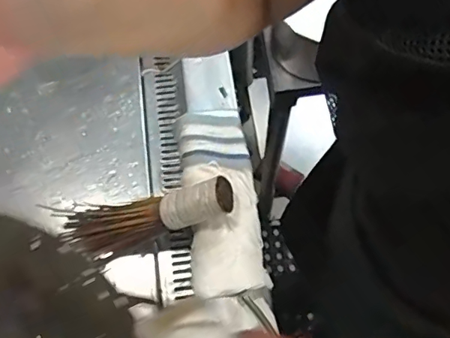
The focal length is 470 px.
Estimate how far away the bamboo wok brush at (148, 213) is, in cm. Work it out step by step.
Edges: (59, 235), (233, 205)
Physical size parallel to the image plane ≈ 24.0 cm
Apparent size = sqrt((233 - 59)^2 + (235 - 205)^2) = 177 px
Depth = focal length * physical size / apparent size = 470 * 24.0 / 177 = 63.7 cm
